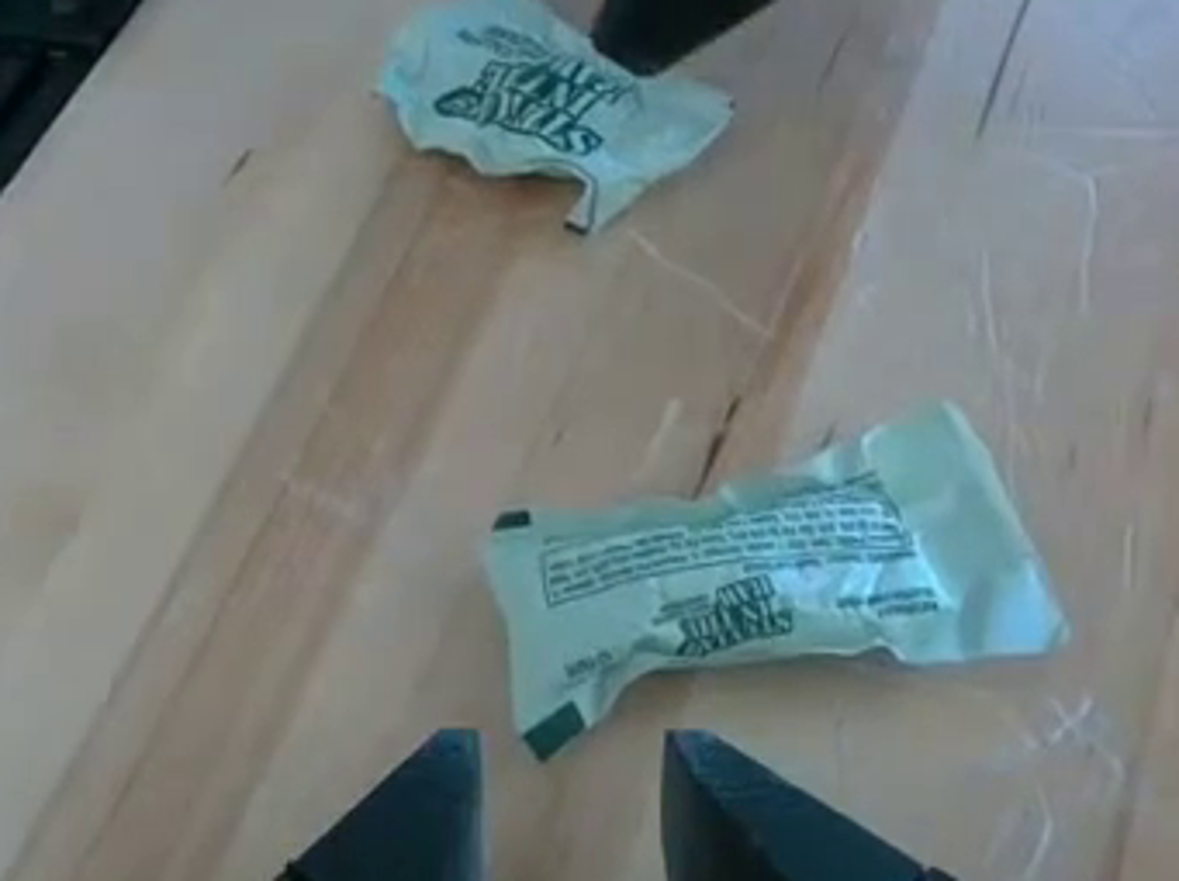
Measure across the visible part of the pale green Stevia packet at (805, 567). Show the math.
Actual size ≈ 5.6 cm
Endpoints: (510, 631), (1017, 523)
Size in the image = √((1017 − 510)² + (631 − 523)²) = 518 px
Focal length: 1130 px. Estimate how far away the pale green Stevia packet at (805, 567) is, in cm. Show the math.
Depth = focal length × actual size ÷ size in the image = 1130 × 5.6 ÷ 518 = 12.2 cm
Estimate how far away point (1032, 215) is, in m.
0.145
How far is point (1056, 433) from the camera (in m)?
0.130
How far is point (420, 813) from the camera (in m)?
0.086
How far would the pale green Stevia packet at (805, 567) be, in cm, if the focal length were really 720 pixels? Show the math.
Depth = focal length × actual size ÷ size in the image = 720 × 5.6 ÷ 518 = 7.8 cm
